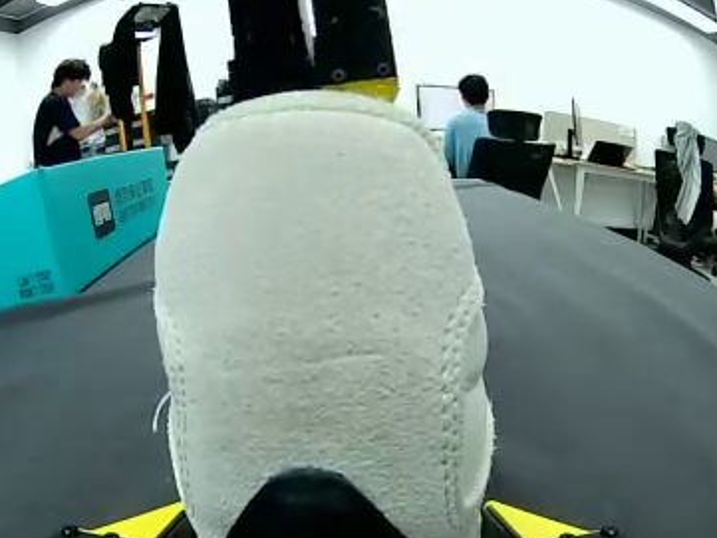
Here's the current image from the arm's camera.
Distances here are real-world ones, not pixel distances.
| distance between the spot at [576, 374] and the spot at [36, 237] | 46 cm |
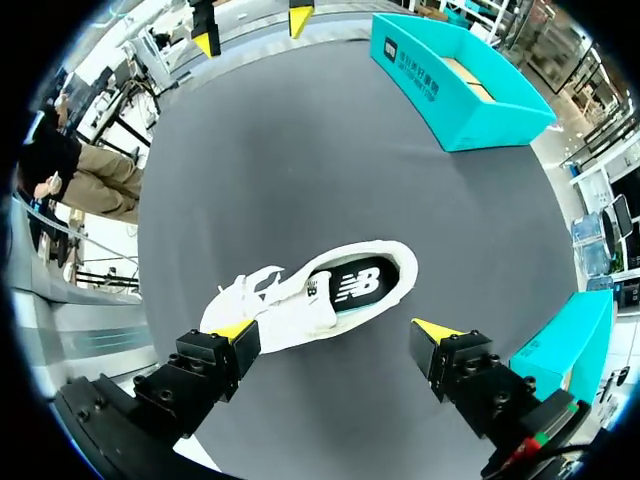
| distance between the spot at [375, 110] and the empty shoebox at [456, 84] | 17 cm |
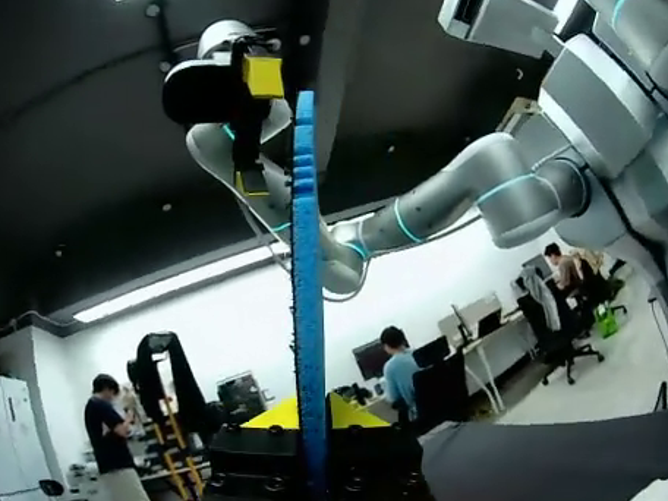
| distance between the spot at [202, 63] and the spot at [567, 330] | 303 cm |
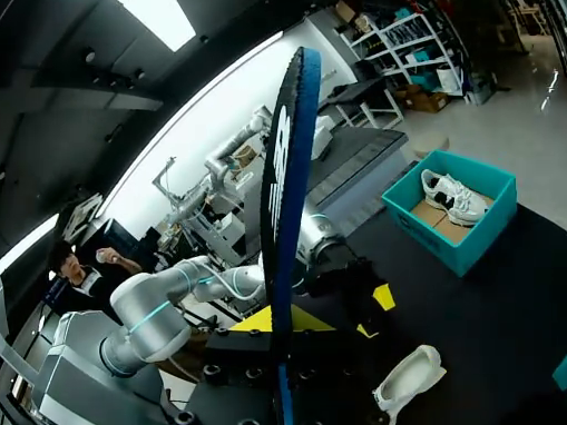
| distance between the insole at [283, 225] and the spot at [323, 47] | 531 cm |
